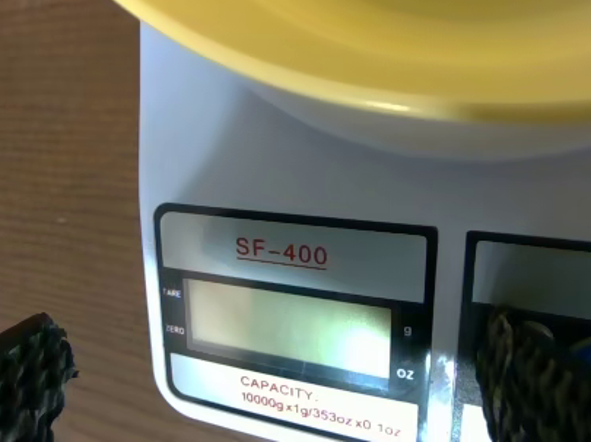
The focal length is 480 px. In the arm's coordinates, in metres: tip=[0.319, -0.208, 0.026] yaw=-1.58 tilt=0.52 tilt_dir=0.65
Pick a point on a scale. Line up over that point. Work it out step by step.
Scale: pixel (339, 251)
Where the gripper would land: (295, 321)
Offset right in the picture ≈ 0.011 m
Offset up in the picture ≈ 0.018 m
Picture right, in the arm's axes = (cos(yaw), sin(yaw)) = (cos(-1.58), sin(-1.58)) = (-0.009, -1.000)
Picture up, in the arm's axes = (-sin(yaw), cos(yaw)) = (1.000, -0.009)
Move = offset right × picture right + offset up × picture up = 0.011 × (-0.009, -1.000) + 0.018 × (1.000, -0.009) = (0.018, -0.011) m
Target = tip + move = (0.319, -0.208) + (0.018, -0.011) = (0.337, -0.219) m
Length of the move = √(0.018² + (-0.011)²) = 0.021 m
Lined up already (within 0.02 m)? 0.021 ≥ 0.02, so no
